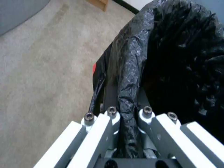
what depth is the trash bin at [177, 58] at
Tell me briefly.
Roughly 195 mm from the viewpoint.

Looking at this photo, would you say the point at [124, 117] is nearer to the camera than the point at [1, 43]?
yes

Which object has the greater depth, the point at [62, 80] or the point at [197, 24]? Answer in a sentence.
That's the point at [62, 80].

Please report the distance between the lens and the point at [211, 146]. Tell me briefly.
64 mm, roughly.

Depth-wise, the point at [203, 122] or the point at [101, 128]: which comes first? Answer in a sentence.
I'd say the point at [101, 128].

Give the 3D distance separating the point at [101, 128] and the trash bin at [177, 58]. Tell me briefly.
Estimated: 177 mm.

